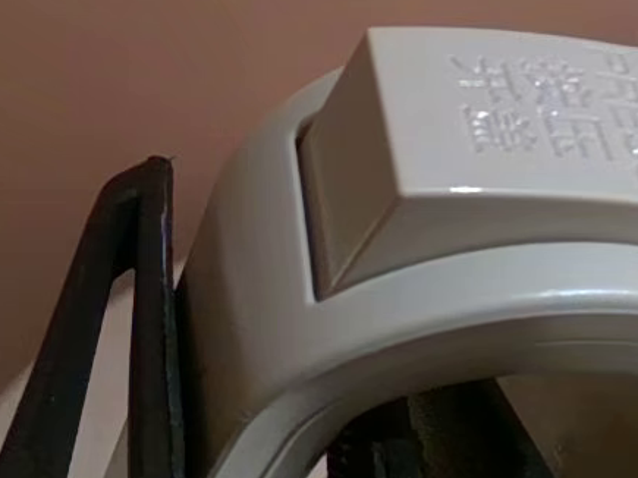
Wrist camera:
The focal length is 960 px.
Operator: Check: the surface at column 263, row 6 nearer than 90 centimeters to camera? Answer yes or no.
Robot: Yes.
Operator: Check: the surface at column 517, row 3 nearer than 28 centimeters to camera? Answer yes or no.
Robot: No.
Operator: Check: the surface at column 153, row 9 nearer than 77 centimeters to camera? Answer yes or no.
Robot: Yes.
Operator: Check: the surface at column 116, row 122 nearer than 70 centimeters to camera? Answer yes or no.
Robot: Yes.
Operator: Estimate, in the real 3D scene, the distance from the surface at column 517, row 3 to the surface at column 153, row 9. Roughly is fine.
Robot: 17 centimeters.
